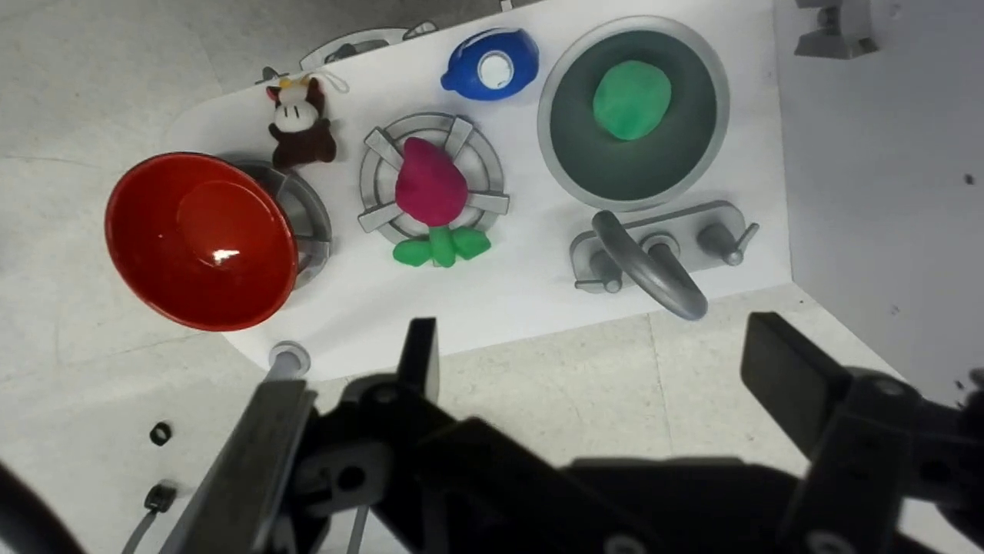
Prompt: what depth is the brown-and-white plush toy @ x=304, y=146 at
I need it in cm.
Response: Maybe 49.5 cm.

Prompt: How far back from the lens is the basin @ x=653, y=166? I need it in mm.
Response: 511 mm, roughly.

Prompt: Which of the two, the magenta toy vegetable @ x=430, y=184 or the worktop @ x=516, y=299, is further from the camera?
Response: The worktop is deeper.

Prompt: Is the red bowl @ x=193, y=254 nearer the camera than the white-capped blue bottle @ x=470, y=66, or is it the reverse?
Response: The white-capped blue bottle is closest.

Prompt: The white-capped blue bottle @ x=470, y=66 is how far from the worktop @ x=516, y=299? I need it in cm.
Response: I get 24.3 cm.

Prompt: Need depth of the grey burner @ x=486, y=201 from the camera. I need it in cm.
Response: About 50.4 cm.

